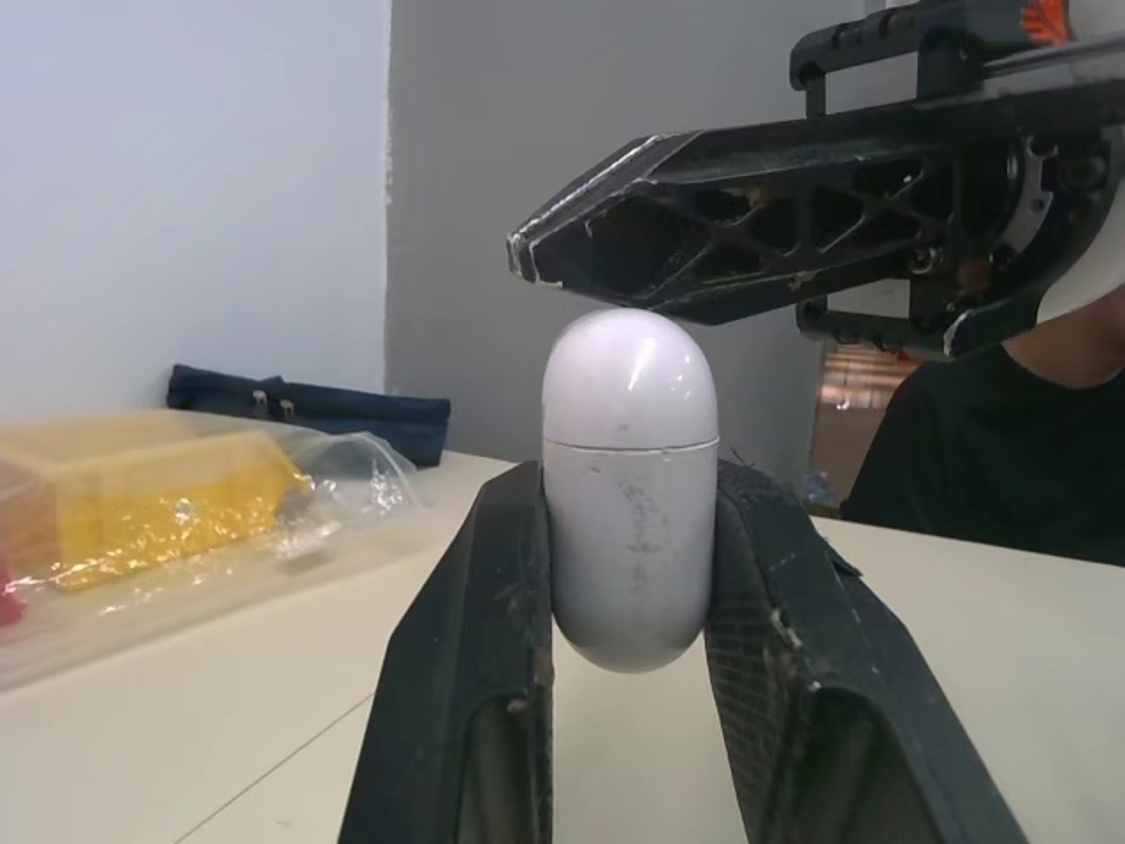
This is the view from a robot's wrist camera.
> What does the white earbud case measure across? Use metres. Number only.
0.019
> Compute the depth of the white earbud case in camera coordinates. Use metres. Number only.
0.074
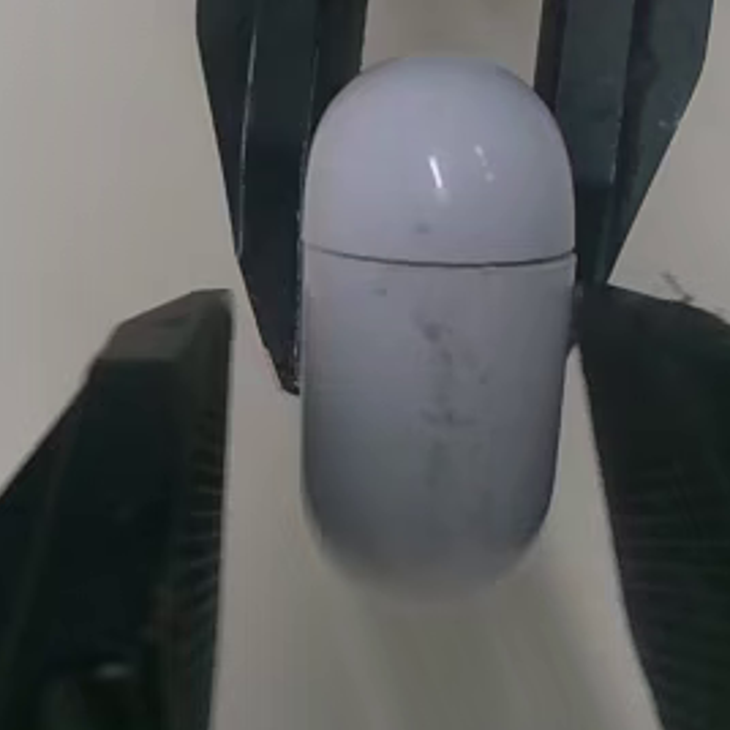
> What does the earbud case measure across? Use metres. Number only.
0.023
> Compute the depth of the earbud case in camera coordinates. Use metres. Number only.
0.084
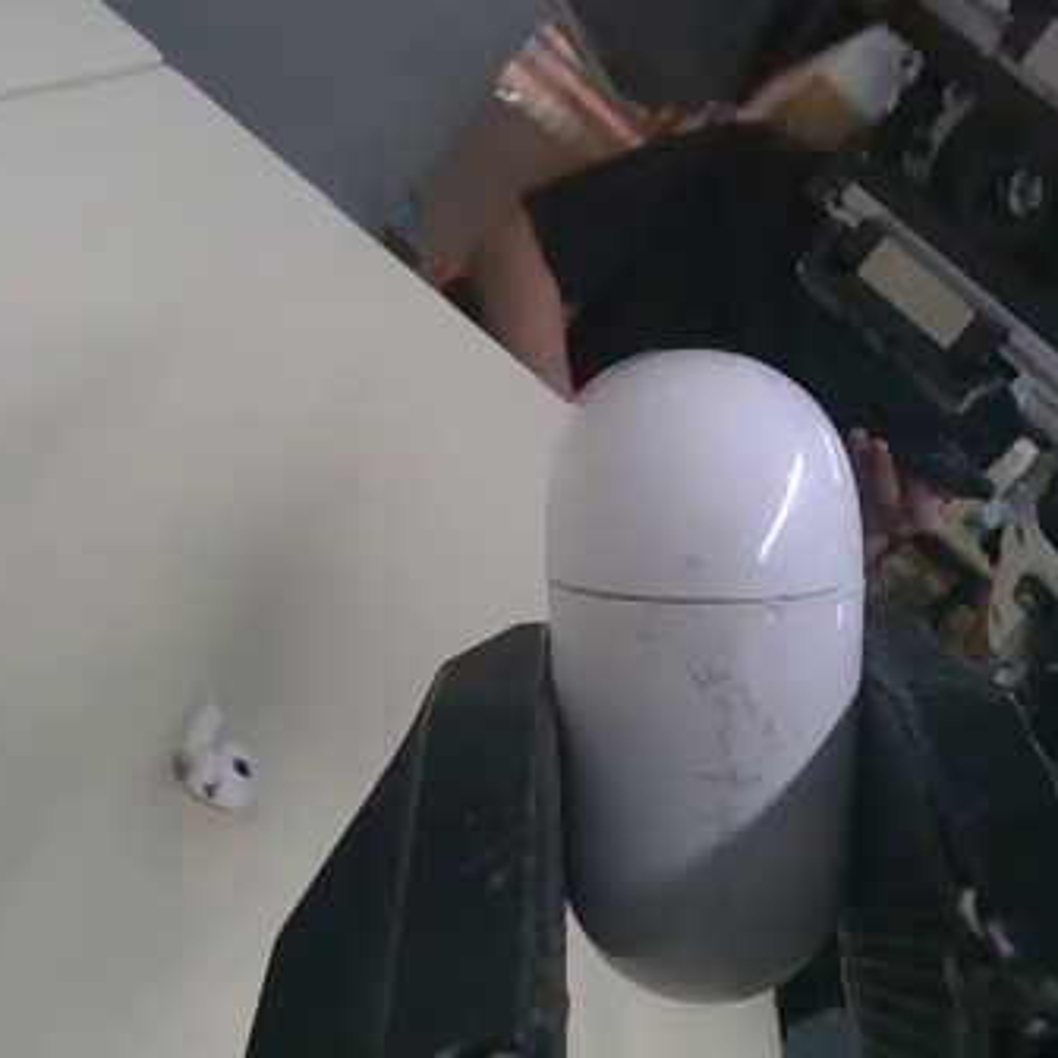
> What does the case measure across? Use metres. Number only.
0.020
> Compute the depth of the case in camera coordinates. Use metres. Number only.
0.076
